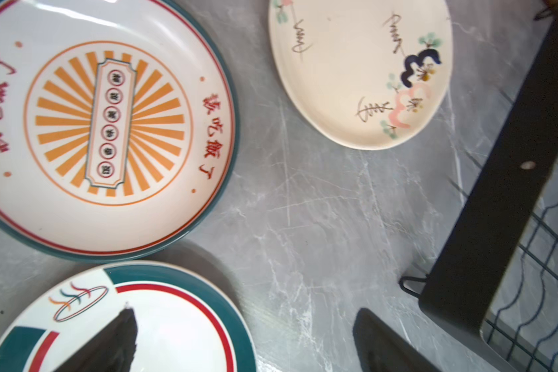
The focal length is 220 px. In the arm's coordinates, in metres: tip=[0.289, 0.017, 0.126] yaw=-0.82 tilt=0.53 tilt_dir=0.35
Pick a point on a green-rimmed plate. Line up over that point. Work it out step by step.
Green-rimmed plate: pixel (178, 343)
Going straight down, the gripper lands at: (221, 256)
Offset right in the picture: about -0.036 m
Offset up in the picture: about -0.070 m
Picture right, in the arm's axes = (cos(yaw), sin(yaw)) = (cos(-0.82), sin(-0.82)) = (0.682, -0.731)
Picture up, in the arm's axes = (-sin(yaw), cos(yaw)) = (0.731, 0.682)
Move = offset right * picture right + offset up * picture up = -0.036 * (0.682, -0.731) + (-0.070) * (0.731, 0.682) = (-0.076, -0.021) m
Target = tip + move = (0.289, 0.017) + (-0.076, -0.021) = (0.213, -0.004) m
Length of the move = sqrt((-0.076)^2 + (-0.021)^2) = 0.079 m
Already lined up (within 0.02 m)? 0.079 >= 0.02, so no
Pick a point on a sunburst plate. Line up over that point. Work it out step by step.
Sunburst plate: pixel (88, 124)
Going straight down, the gripper lands at: (221, 256)
Offset right in the picture: about -0.105 m
Offset up in the picture: about 0.105 m
Picture right, in the arm's axes = (cos(yaw), sin(yaw)) = (cos(-0.82), sin(-0.82)) = (0.682, -0.731)
Picture up, in the arm's axes = (-sin(yaw), cos(yaw)) = (0.731, 0.682)
Move = offset right * picture right + offset up * picture up = -0.105 * (0.682, -0.731) + 0.105 * (0.731, 0.682) = (0.005, 0.148) m
Target = tip + move = (0.289, 0.017) + (0.005, 0.148) = (0.294, 0.165) m
Length of the move = sqrt(0.005^2 + 0.148^2) = 0.148 m
Already lined up (within 0.02 m)? 0.148 >= 0.02, so no
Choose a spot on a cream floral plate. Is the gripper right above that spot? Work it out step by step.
Cream floral plate: pixel (360, 69)
Going straight down, the gripper lands at: (221, 256)
Offset right in the picture: about 0.140 m
Offset up in the picture: about 0.173 m
Picture right, in the arm's axes = (cos(yaw), sin(yaw)) = (cos(-0.82), sin(-0.82)) = (0.682, -0.731)
Picture up, in the arm's axes = (-sin(yaw), cos(yaw)) = (0.731, 0.682)
Move = offset right * picture right + offset up * picture up = 0.140 * (0.682, -0.731) + 0.173 * (0.731, 0.682) = (0.222, 0.016) m
Target = tip + move = (0.289, 0.017) + (0.222, 0.016) = (0.511, 0.033) m
Length of the move = sqrt(0.222^2 + 0.016^2) = 0.223 m
Lined up (within 0.02 m)? 0.223 >= 0.02, so no
